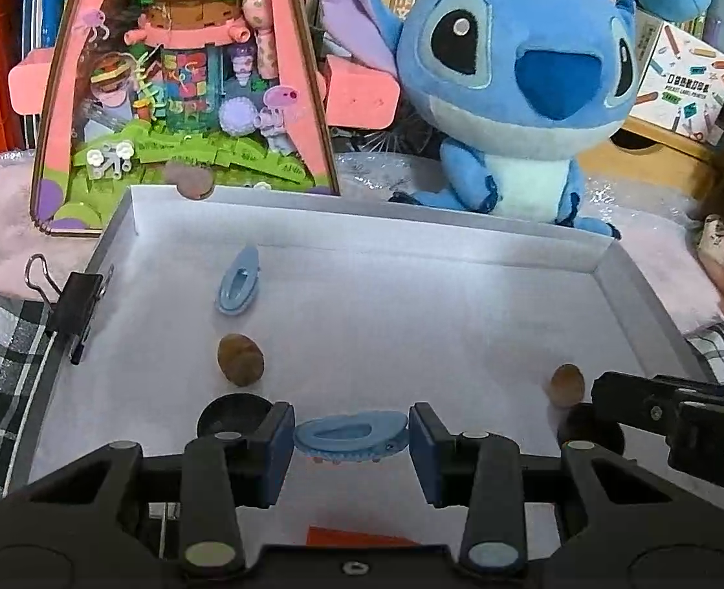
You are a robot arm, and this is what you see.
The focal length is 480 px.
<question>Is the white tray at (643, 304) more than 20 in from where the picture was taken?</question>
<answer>No</answer>
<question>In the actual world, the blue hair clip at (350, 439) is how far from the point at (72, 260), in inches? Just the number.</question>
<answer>7.3</answer>
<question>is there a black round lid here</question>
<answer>Yes</answer>
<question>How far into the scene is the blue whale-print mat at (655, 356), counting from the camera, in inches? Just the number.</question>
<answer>Not in view</answer>
